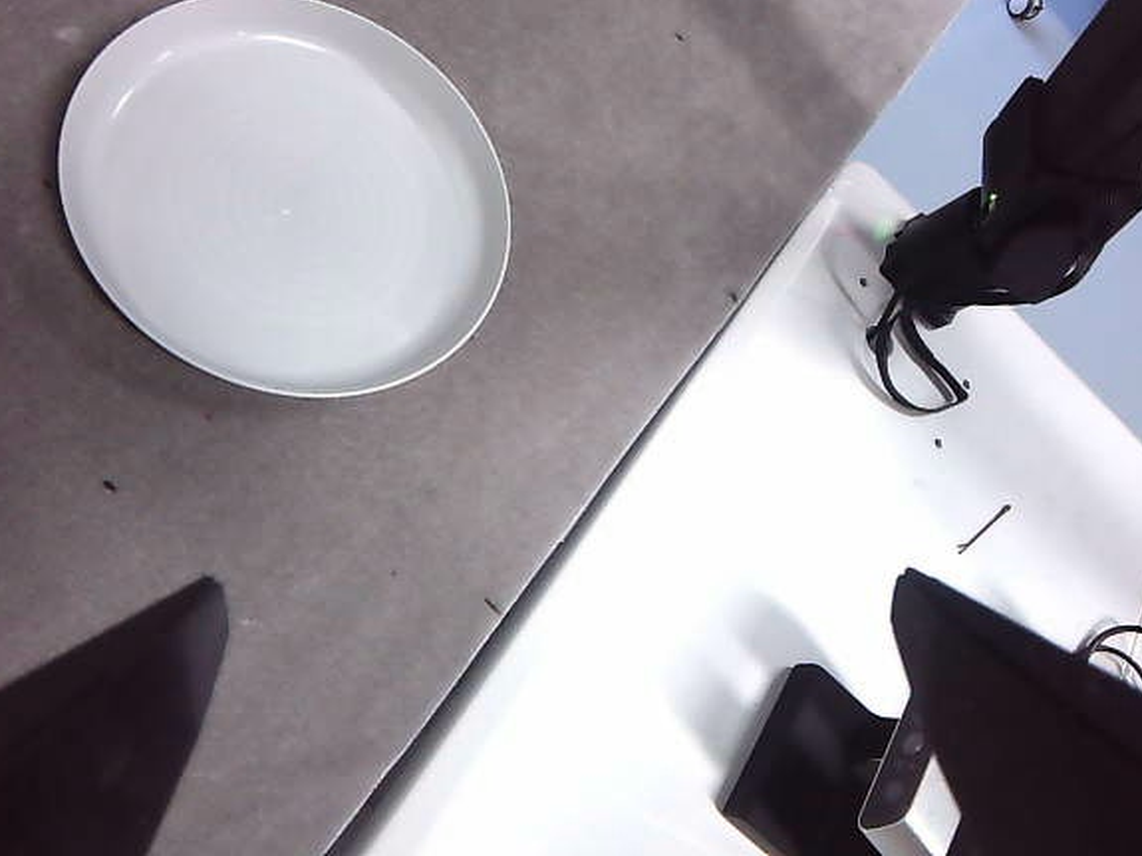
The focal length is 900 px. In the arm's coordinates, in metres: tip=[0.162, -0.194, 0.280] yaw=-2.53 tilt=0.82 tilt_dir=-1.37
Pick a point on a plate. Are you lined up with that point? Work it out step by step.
Plate: pixel (281, 185)
Where the gripper would land if it went straight down: (301, 695)
Offset right in the picture ≈ -0.033 m
Offset up in the picture ≈ 0.210 m
Picture right, in the arm's axes = (cos(yaw), sin(yaw)) = (cos(-2.53), sin(-2.53)) = (-0.819, -0.574)
Picture up, in the arm's axes = (-sin(yaw), cos(yaw)) = (0.574, -0.819)
Move = offset right × picture right + offset up × picture up = -0.033 × (-0.819, -0.574) + 0.210 × (0.574, -0.819) = (0.148, -0.153) m
Goal = tip + move = (0.162, -0.194) + (0.148, -0.153) = (0.310, -0.347) m
Distance to move = √(0.148² + (-0.153)²) = 0.213 m
Lined up (within 0.02 m)? 0.213 ≥ 0.02, so no
